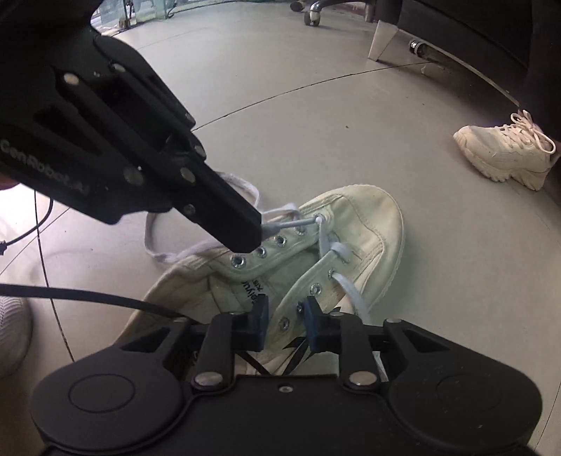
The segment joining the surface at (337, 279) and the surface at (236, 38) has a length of 73.2 cm.
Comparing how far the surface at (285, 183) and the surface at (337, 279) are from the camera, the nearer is the surface at (337, 279).
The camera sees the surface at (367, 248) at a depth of 19.0 cm.
